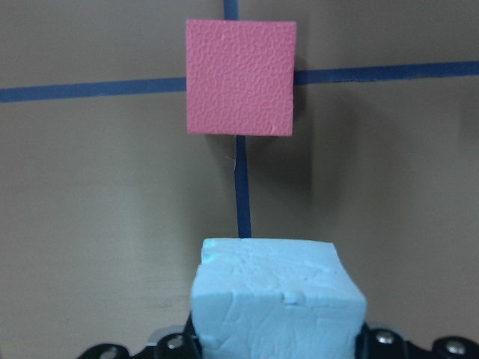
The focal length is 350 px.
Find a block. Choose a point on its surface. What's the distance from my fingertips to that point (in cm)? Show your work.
Where the fingertips would meet: pixel (268, 305), depth: about 16.0 cm
Block: pixel (240, 61), depth: about 18.7 cm
Forward = object depth - fingertip depth = 18.7 - 16.0 = 2.7 cm
Right of the fingertips: about -1.3 cm
Down from the fingertips: about -12.2 cm
Distance = sqrt(forward^2 + right^2 + down^2) = sqrt(2.7^2 + (-1.3)^2 + (-12.2)^2) = 12.6 cm
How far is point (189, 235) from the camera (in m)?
0.265
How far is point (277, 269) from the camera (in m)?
0.133
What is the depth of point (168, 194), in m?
0.261
